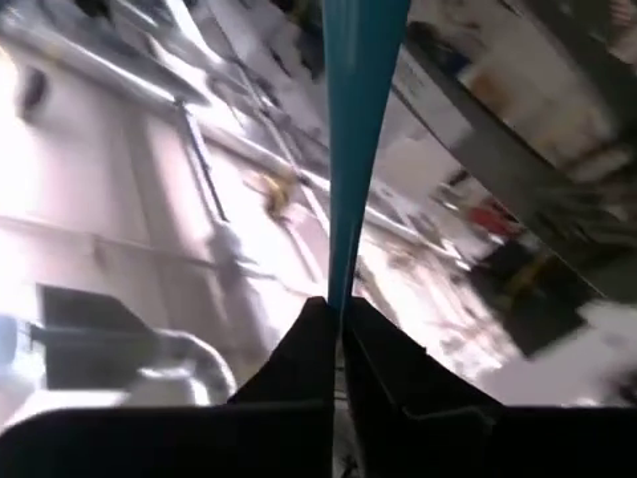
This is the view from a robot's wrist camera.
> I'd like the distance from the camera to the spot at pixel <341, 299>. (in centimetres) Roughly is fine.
about 10 cm
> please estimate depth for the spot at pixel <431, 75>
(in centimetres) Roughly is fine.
about 17 cm
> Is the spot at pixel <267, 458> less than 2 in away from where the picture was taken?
yes
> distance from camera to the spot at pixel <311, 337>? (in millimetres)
about 80 mm
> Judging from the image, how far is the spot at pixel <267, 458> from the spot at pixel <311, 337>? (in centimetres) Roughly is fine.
about 4 cm
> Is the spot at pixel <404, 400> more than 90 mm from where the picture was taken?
no
